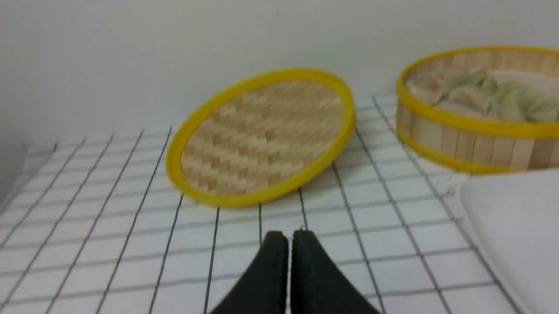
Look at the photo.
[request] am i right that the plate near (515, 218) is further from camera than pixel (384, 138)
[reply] Nope.
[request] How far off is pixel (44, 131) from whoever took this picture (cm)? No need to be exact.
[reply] 64 centimetres.
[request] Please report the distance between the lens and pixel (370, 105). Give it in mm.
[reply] 625 millimetres.
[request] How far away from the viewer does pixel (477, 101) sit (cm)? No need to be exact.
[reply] 51 centimetres.
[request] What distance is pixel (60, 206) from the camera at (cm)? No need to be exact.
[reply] 49 centimetres.
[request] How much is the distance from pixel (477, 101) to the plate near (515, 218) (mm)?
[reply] 189 millimetres.
